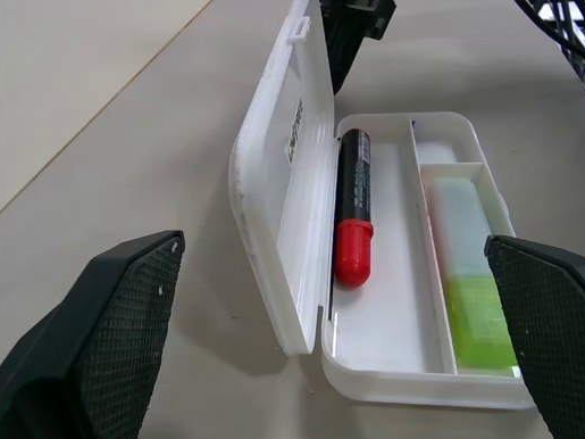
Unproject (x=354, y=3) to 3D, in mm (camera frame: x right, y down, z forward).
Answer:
(38, -133, 273)

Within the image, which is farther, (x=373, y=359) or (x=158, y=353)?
(x=373, y=359)

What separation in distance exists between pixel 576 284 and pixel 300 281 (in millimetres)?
96

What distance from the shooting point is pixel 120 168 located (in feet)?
0.99

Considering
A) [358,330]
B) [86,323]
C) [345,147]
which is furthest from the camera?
[345,147]

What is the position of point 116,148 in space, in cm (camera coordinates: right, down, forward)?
(-12.5, -5.1, 32.1)

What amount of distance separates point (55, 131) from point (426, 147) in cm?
27.8

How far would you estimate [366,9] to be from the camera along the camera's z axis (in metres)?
0.28

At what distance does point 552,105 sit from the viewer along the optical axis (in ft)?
1.00

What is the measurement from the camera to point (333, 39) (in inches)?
11.27

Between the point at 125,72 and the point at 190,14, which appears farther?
the point at 190,14

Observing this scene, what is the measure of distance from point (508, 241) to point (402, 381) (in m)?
0.07

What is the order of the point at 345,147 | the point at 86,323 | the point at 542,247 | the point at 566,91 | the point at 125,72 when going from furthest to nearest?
the point at 125,72
the point at 566,91
the point at 345,147
the point at 542,247
the point at 86,323

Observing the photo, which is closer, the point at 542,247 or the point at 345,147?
the point at 542,247

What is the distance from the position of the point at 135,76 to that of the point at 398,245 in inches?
12.50

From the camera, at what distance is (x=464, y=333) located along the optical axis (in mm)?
165

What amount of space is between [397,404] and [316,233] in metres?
0.07

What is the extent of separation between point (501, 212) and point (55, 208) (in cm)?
25.3

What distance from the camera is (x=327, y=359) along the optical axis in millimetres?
156

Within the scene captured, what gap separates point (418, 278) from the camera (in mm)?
200

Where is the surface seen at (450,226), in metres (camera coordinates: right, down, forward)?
(0.076, 0.004, 0.213)

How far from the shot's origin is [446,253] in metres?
0.20

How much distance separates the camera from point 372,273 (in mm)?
205
